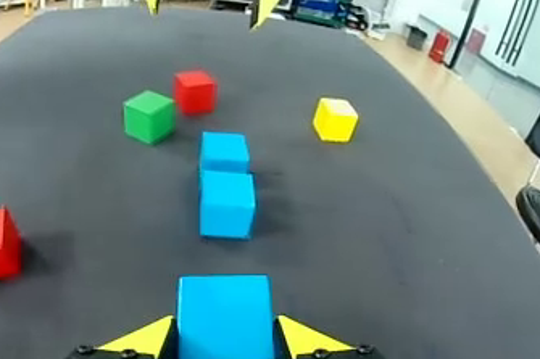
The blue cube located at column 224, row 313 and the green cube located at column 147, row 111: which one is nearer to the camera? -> The blue cube
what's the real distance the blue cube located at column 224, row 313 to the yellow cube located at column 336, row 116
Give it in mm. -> 250 mm
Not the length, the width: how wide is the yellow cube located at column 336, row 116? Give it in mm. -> 41 mm
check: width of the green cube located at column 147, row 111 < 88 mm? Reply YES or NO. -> YES
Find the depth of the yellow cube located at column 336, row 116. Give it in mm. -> 301 mm
